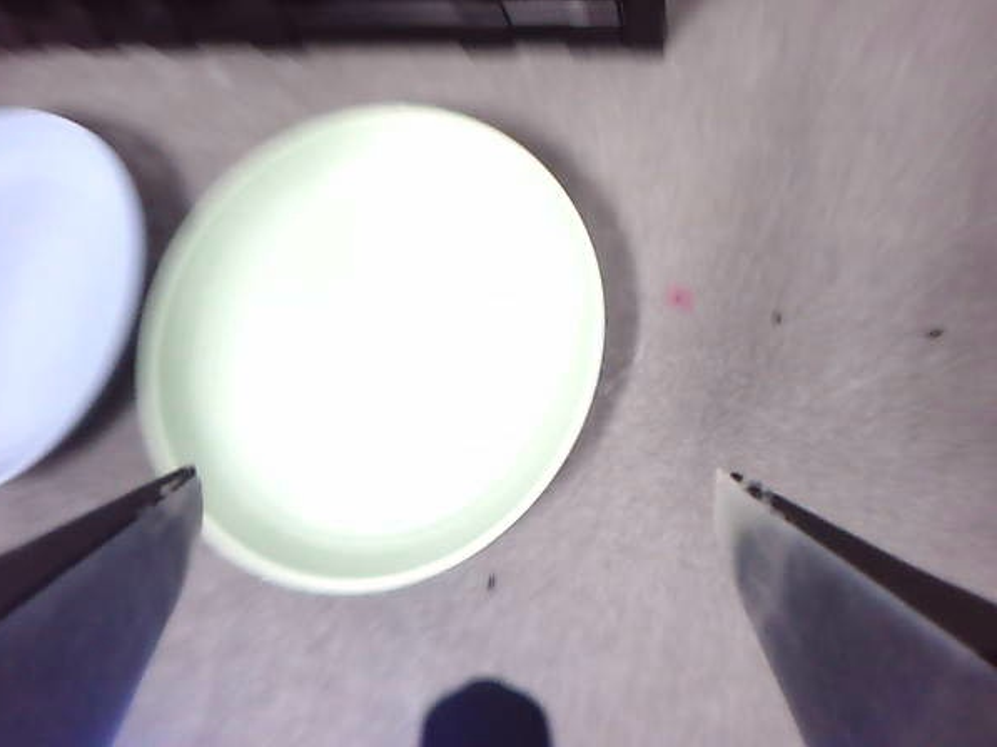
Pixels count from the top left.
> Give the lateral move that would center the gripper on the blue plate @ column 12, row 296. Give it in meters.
0.236 m to the left
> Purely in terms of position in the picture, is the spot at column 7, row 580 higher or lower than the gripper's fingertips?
Lower
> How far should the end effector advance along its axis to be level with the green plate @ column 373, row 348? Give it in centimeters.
18.8 cm
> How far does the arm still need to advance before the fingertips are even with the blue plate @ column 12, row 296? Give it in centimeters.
25.5 cm
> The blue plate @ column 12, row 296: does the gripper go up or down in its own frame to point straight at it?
Down
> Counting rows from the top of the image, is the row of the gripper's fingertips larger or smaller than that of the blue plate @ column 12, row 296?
Larger
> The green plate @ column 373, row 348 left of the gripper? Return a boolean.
True
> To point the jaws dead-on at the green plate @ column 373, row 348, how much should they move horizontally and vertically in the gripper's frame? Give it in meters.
0.044 m to the left, 0.048 m down
